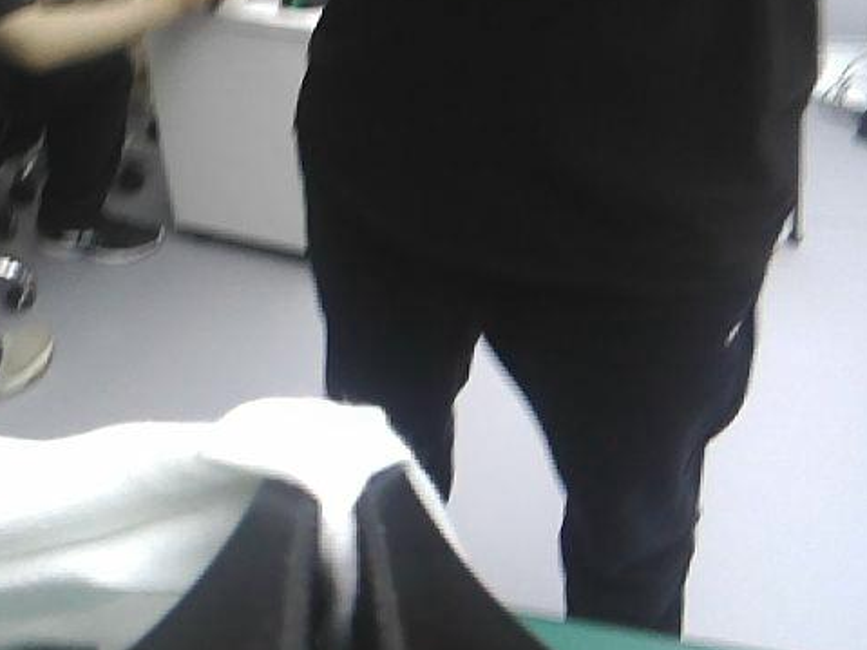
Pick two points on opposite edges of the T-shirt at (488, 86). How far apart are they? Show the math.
Physical size ≈ 36.4 cm
Edges: (304, 86), (811, 86)
Size in the image = 811 - 304 = 507 px
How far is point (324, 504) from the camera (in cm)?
10.2
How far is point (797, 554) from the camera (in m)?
1.28
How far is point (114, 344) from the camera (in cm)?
166.1
